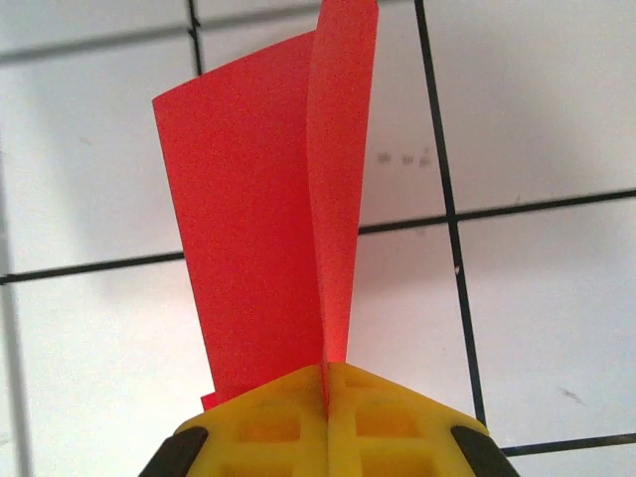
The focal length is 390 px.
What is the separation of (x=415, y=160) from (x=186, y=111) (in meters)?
0.10

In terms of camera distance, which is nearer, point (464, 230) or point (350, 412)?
point (350, 412)

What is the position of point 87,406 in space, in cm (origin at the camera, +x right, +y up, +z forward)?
(-10.2, -7.3, 17.2)

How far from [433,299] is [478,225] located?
0.121 feet

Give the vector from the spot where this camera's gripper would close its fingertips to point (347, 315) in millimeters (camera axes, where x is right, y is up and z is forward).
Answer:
(10, 4, 72)

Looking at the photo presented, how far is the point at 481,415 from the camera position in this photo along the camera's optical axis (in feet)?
0.54

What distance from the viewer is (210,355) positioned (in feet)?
0.56

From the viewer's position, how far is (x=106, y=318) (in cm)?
17.2

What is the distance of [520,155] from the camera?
0.545 feet

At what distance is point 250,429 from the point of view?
71 mm

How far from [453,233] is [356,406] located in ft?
0.38

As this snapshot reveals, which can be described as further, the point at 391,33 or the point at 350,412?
the point at 391,33

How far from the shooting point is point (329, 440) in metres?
0.06

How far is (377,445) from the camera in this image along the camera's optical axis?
0.06 meters

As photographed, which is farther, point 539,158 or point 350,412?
point 539,158

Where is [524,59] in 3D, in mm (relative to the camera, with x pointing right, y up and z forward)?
(89, 79, 167)

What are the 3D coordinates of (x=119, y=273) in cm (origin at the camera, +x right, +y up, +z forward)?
(-8.8, -1.4, 17.3)

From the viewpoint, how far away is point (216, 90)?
0.17 meters

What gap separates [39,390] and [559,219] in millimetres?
239

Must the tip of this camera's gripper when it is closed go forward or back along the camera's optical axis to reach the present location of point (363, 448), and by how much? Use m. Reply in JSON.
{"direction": "back", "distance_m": 0.035}

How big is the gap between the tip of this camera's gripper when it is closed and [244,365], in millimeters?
84

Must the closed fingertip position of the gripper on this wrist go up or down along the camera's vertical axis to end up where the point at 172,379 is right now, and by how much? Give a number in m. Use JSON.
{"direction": "down", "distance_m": 0.025}

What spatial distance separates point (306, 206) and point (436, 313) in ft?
0.23

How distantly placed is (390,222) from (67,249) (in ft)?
0.47

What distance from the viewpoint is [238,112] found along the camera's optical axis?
17.0 cm
